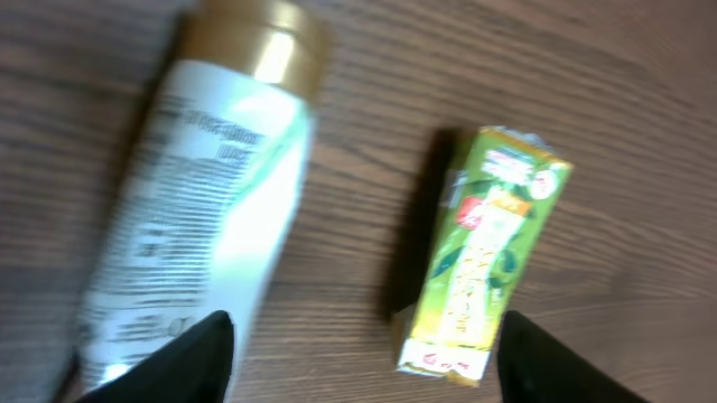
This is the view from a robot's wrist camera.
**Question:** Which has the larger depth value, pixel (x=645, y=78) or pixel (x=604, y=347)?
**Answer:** pixel (x=604, y=347)

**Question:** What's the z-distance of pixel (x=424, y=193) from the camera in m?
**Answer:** 0.206

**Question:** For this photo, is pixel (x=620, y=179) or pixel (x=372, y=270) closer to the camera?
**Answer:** pixel (x=372, y=270)

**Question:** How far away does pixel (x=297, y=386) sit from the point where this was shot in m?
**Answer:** 0.194

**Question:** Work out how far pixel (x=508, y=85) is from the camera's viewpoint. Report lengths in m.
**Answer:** 0.222

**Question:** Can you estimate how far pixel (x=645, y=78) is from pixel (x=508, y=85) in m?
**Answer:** 0.164

